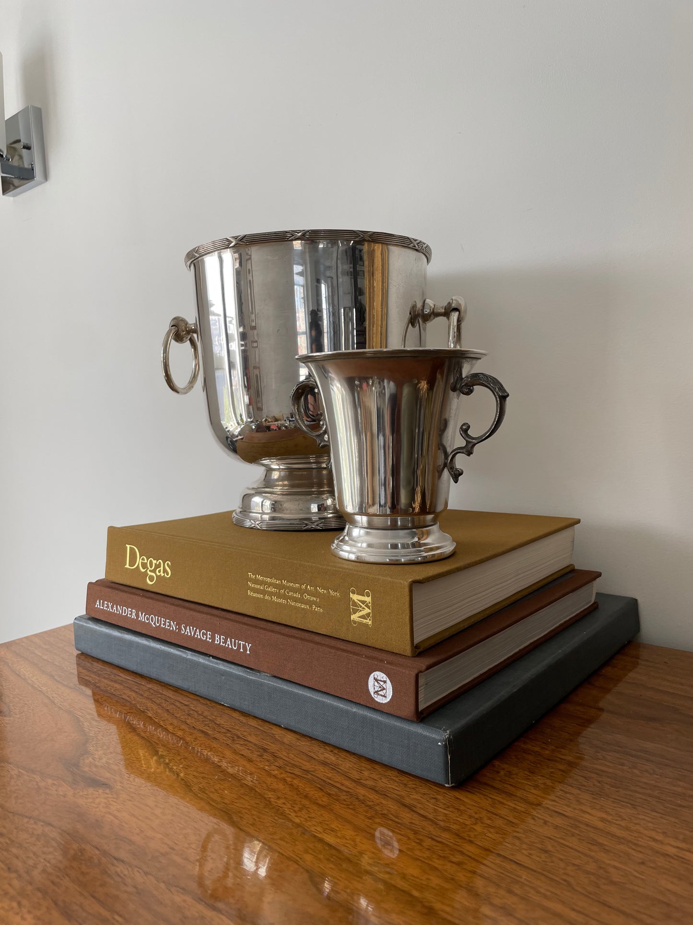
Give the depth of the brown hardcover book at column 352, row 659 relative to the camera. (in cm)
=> Looks like 64.6 cm.
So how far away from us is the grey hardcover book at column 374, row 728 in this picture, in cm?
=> Around 63.3 cm.
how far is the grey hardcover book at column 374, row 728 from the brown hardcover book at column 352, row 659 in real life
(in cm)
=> I get 4.8 cm.
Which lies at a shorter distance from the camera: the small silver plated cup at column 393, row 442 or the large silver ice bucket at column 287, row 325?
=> The small silver plated cup, it seems.
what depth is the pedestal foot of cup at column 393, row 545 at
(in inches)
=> 27.7 in, roughly.
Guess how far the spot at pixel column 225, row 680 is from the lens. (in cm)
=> 72.8 cm from the camera.
